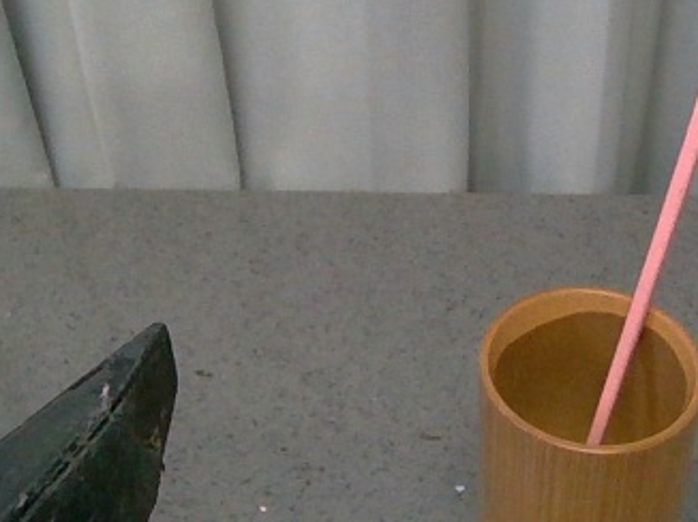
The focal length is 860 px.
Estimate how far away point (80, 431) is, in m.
0.079
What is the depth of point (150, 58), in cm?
58.1
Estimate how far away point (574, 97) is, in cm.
60.9
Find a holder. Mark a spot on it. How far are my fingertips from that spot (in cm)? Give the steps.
Where the fingertips would meet: pixel (504, 347), depth ≈ 10.0 cm
Holder: pixel (585, 497), depth ≈ 28.6 cm
Forward = object depth - fingertip depth = 28.6 - 10.0 = 18.6 cm
Right of the fingertips ≈ 4.2 cm
Down from the fingertips ≈ 9.3 cm
Straight-line distance = √(forward² + right² + down²) = √(18.6² + 4.2² + 9.3²) = 21.2 cm
